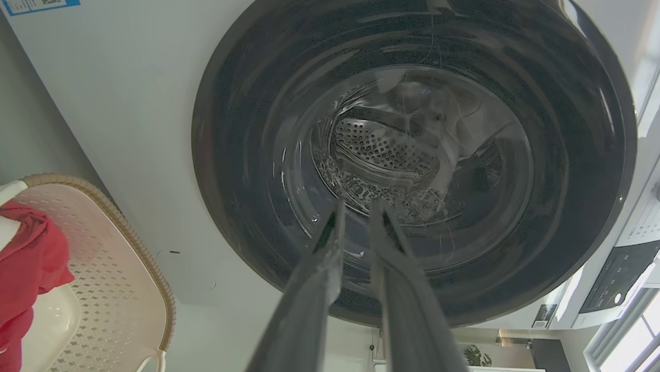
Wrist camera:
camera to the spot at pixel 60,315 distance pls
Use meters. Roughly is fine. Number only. 0.44
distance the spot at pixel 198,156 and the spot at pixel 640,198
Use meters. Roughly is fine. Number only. 0.54
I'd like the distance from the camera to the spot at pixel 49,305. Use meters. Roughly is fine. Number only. 0.43
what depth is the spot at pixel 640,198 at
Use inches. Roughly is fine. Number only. 13
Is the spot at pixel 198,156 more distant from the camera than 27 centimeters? yep
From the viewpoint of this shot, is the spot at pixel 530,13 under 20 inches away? yep
